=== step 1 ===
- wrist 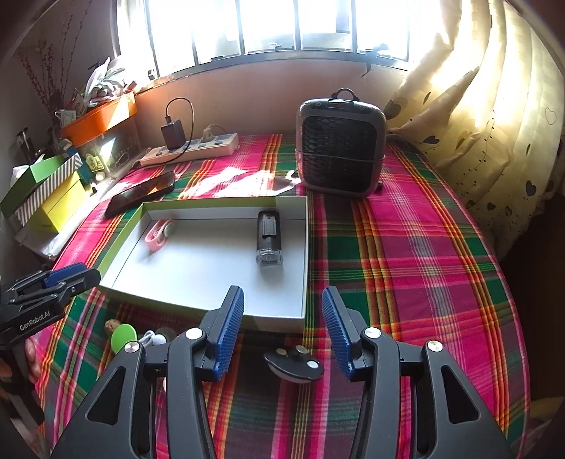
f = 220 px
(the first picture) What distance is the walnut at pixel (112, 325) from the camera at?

~15.2 centimeters

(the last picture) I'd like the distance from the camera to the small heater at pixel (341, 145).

~24.3 centimeters

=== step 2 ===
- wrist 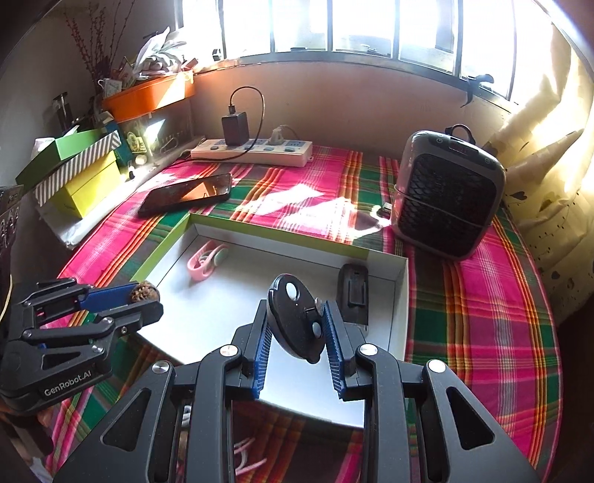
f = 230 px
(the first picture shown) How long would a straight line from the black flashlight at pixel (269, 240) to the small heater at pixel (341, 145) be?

~14.6 centimeters

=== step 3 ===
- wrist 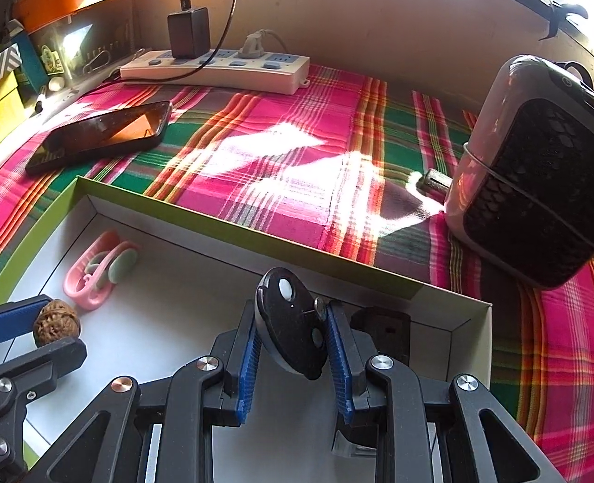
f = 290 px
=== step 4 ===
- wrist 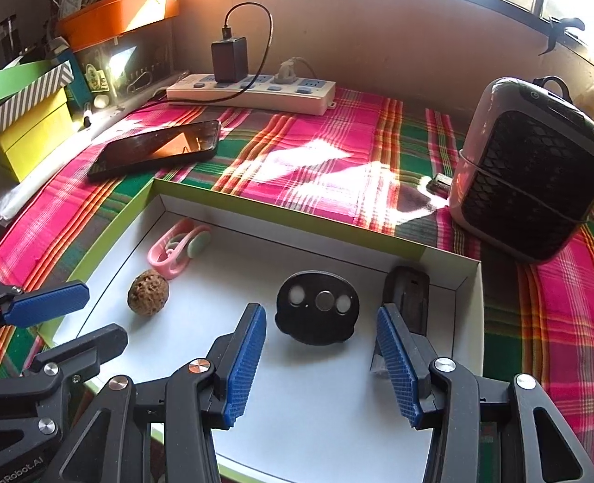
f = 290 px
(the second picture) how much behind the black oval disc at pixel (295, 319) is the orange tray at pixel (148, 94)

~24.3 centimeters

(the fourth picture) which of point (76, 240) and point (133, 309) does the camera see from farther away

point (76, 240)

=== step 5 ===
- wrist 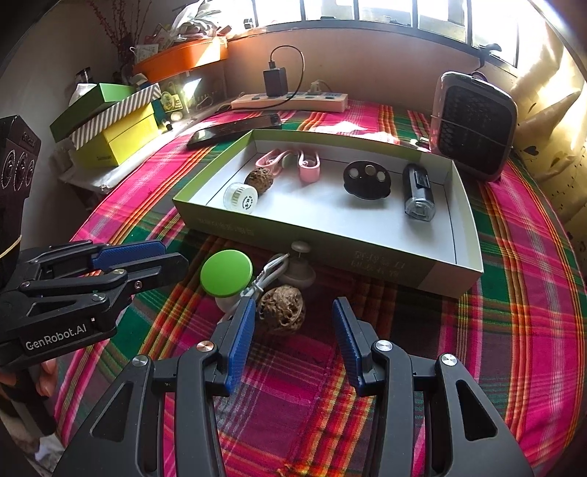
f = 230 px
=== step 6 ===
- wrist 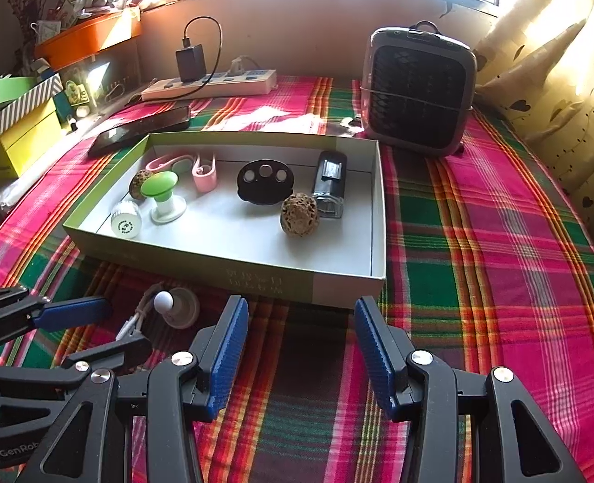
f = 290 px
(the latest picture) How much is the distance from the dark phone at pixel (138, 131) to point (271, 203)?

~25.4 centimeters

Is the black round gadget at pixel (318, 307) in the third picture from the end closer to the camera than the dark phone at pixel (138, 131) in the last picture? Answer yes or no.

yes

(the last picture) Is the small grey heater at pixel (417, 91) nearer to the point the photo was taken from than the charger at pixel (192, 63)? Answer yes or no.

yes

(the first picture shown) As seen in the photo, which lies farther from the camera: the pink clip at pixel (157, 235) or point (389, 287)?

the pink clip at pixel (157, 235)

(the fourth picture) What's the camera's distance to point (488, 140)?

~15.1 centimeters

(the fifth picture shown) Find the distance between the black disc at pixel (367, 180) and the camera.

~19.4 centimeters

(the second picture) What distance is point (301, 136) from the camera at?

~50.2 centimeters

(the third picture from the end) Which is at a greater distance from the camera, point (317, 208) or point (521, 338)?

point (317, 208)

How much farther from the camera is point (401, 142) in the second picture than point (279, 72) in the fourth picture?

7.8 centimeters

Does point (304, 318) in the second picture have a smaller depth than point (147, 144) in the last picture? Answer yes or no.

yes

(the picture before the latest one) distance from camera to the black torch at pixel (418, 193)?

~17.2 centimeters

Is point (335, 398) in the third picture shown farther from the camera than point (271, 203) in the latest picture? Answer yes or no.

no

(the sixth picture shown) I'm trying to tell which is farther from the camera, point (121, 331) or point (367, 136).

point (367, 136)

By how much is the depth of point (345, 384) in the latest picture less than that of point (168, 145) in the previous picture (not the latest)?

22.1 centimeters

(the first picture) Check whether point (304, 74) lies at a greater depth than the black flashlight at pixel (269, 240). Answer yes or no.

yes

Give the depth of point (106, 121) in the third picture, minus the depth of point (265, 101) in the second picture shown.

-24.8 centimeters

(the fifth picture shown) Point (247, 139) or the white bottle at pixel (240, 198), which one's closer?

the white bottle at pixel (240, 198)

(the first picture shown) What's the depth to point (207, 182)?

~35.2 centimeters

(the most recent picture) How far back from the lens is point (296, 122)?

~33.6 centimeters

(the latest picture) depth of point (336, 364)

~14.7 centimeters

